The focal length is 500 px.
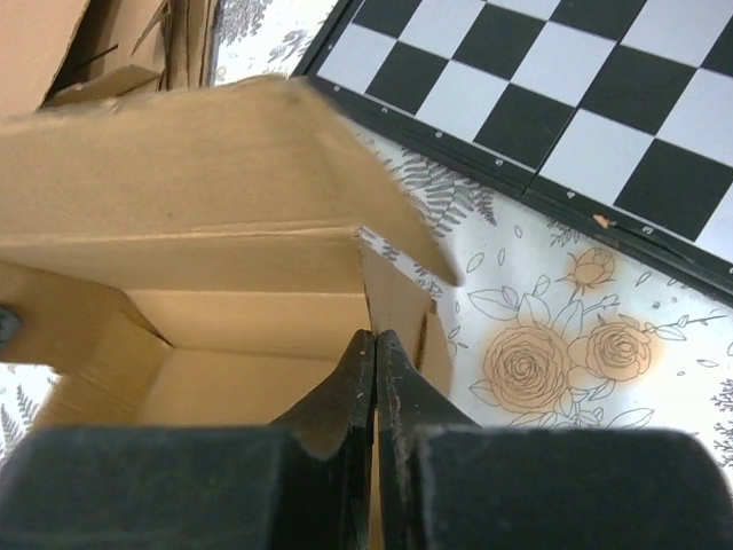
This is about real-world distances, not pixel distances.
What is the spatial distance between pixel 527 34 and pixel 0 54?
0.401m

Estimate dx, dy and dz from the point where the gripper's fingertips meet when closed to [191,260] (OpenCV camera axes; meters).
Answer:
(-0.066, -0.025, 0.032)

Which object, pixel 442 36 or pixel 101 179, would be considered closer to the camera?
pixel 101 179

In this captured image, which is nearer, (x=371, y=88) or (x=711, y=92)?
(x=711, y=92)

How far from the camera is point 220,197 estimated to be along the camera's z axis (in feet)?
0.432

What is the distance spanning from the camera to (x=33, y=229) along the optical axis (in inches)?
6.62

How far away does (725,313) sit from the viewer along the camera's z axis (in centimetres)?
20.6

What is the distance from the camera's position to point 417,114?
259mm

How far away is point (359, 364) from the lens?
110 mm

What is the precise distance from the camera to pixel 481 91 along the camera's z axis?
248mm

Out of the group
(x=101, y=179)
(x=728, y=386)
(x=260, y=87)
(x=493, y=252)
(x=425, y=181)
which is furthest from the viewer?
(x=425, y=181)

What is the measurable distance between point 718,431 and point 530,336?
84 millimetres

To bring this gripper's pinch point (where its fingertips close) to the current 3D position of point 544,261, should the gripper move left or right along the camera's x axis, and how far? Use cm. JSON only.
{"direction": "right", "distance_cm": 8.4}

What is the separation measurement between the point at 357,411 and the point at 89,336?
0.217 metres

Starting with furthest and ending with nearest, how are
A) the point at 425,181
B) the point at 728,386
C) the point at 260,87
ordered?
the point at 425,181, the point at 728,386, the point at 260,87

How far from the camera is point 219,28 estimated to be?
360mm

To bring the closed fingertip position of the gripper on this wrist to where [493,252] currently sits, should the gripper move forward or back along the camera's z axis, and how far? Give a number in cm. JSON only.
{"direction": "forward", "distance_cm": 10.0}

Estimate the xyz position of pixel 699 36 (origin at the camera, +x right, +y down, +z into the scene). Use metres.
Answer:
(0.147, -0.105, 0.213)

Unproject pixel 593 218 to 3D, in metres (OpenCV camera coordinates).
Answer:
(0.099, -0.025, 0.214)

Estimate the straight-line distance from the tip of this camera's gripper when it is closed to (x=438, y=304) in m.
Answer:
0.110

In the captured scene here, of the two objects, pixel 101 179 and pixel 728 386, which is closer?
pixel 101 179

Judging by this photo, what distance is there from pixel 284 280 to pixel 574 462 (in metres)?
0.170

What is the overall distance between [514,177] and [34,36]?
0.380 meters

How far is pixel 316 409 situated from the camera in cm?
8.6

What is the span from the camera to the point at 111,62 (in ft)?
1.121

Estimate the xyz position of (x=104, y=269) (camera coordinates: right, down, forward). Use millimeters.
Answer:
(-110, -2, 210)

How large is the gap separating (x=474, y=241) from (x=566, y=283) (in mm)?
50
